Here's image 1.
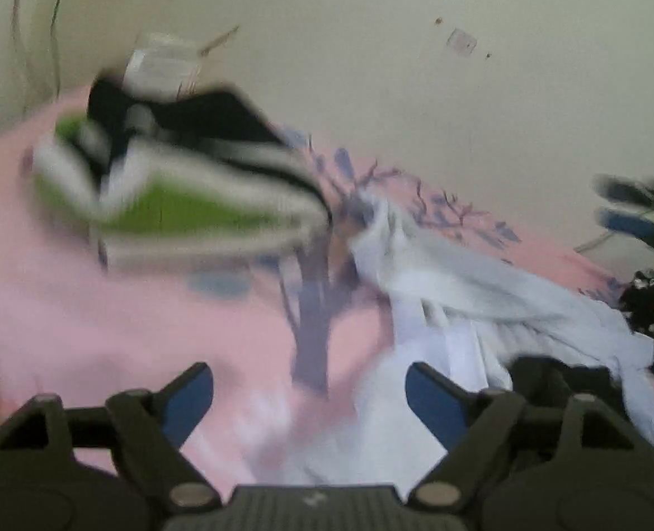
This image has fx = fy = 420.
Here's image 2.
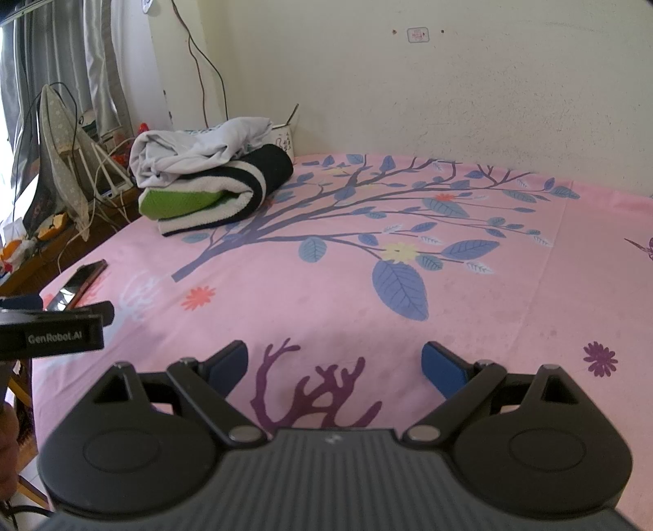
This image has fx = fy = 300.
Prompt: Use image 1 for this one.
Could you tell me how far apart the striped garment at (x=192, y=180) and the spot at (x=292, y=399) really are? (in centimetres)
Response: Best guess: 13.9 cm.

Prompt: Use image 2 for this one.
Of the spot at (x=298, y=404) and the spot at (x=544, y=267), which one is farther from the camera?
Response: Probably the spot at (x=544, y=267).

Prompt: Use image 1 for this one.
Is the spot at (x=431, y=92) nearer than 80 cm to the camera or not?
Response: yes

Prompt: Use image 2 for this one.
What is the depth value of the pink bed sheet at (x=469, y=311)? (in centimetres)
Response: The camera is 18.0 cm from the pink bed sheet at (x=469, y=311).

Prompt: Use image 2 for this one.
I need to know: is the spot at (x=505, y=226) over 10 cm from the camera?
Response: yes

